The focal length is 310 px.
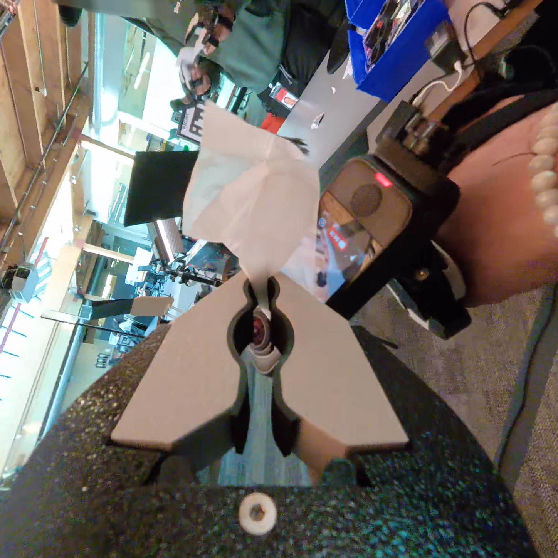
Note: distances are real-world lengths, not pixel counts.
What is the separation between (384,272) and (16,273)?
5.948 metres

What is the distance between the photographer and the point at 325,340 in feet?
0.298

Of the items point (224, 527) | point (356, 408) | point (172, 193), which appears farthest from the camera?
point (172, 193)

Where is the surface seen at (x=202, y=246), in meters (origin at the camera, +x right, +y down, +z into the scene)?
(-0.313, -0.124, 1.248)

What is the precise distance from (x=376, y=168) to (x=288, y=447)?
0.101 metres

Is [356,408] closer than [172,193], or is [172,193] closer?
[356,408]

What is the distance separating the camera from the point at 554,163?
11.0 cm

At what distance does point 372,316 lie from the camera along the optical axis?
1.697 metres

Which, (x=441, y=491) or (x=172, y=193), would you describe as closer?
(x=441, y=491)

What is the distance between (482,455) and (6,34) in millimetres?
6172

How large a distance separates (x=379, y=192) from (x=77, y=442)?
118 millimetres

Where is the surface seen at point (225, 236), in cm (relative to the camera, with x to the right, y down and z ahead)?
(-2.2, -1.6, 12.3)

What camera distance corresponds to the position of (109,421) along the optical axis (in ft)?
0.210

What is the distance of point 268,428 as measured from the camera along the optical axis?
2.281 metres

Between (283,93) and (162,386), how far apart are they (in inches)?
62.76

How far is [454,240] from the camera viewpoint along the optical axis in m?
0.144

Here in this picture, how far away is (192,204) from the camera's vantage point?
0.126 metres

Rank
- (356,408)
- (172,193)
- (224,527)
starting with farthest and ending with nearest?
(172,193), (356,408), (224,527)

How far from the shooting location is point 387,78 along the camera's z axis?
2.615ft

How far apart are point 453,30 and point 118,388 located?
860mm

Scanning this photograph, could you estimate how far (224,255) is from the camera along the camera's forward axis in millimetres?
1300

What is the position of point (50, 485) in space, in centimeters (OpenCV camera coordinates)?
(-4.2, 3.8, 5.2)
